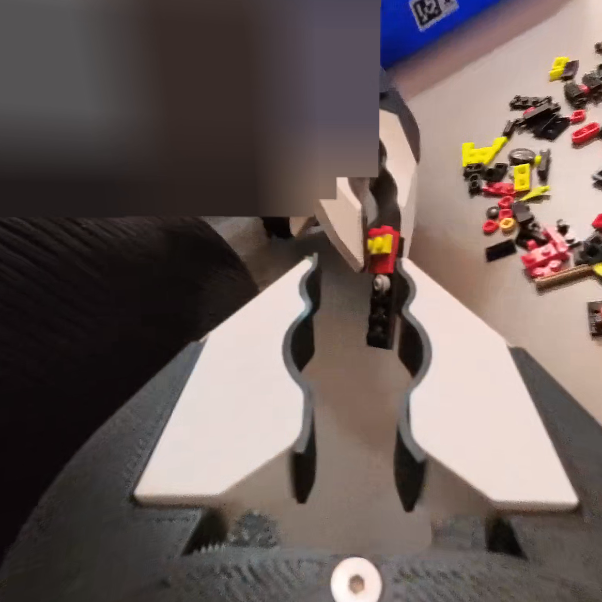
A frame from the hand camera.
Are the camera and the assembly near 383,301 separated by more than 0.1 metres? Return a boolean. true
Tell me how far into the scene pixel 436,453 sits, measured from the camera. Tell me briefly. The estimated depth of pixel 436,453 from the camera is 0.067 metres.
Give me the depth of pixel 133,595. Tell me briefly. Pixel 133,595 appears at a camera distance of 0.053 metres.
